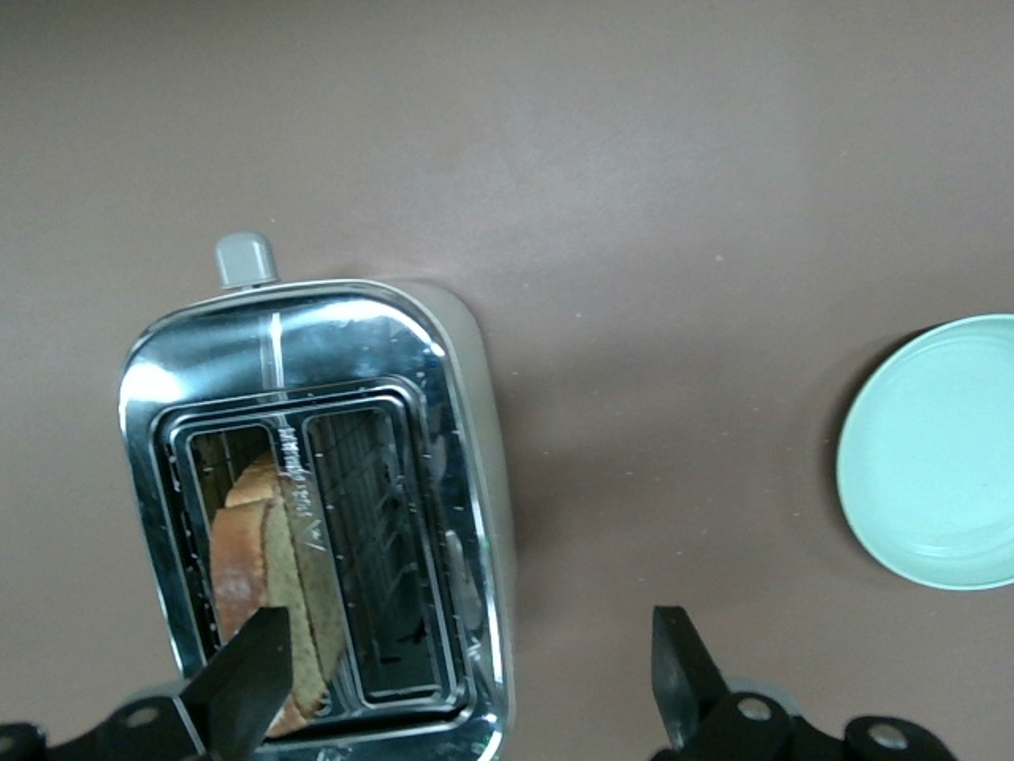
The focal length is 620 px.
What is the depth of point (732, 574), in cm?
46.5
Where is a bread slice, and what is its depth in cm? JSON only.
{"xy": [262, 566], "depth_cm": 22.7}
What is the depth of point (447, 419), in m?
0.263
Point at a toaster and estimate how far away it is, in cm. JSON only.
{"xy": [354, 379], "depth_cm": 25.8}
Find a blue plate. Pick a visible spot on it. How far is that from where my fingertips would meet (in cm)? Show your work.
Where the fingertips would meet: pixel (473, 619), depth ~ 16.4 cm
Blue plate: pixel (927, 435), depth ~ 44.1 cm
Ahead = object depth - fingertip depth = 44.1 - 16.4 = 27.7 cm
Right of the fingertips ~ 31.1 cm
Down from the fingertips ~ -2.8 cm
Straight-line distance = sqrt(ahead**2 + right**2 + down**2) = sqrt(27.7**2 + 31.1**2 + (-2.8)**2) = 41.7 cm
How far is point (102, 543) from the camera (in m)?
0.465
